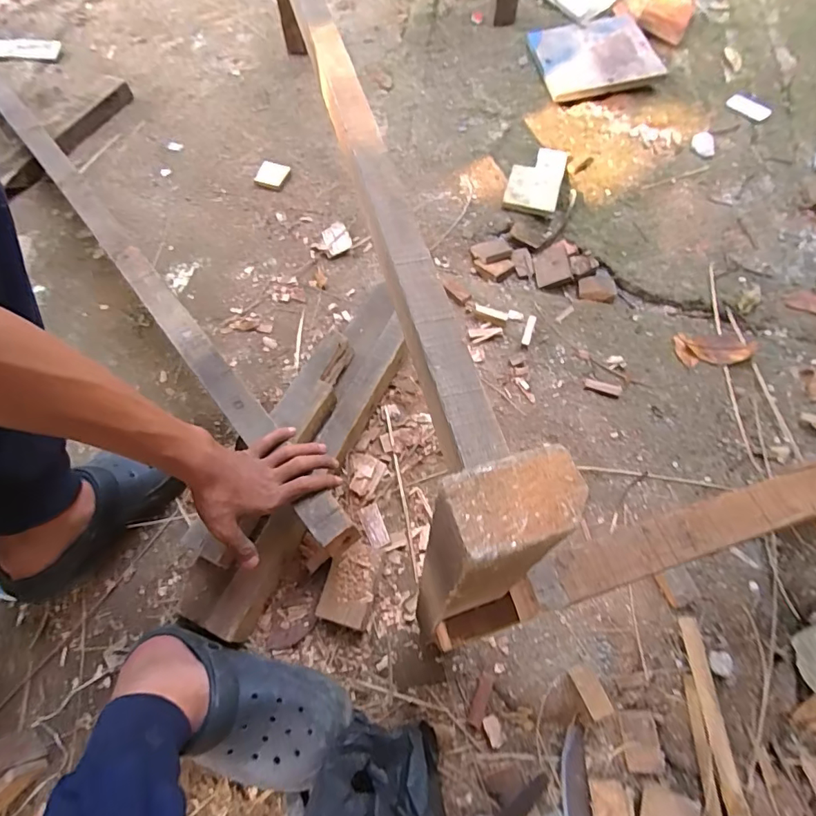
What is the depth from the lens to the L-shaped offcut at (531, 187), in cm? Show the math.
Edge pixels: (544, 147), (528, 213)
Real size parallel to the image plane ≈ 13.7 cm
Apparent size = √((544 − 528)² + (213 − 147)²) = 68 px
Focal length ≈ 480 px
Distance from the camera = focal length × real size ÷ apparent size = 480 × 13.7 ÷ 68 = 96.7 cm
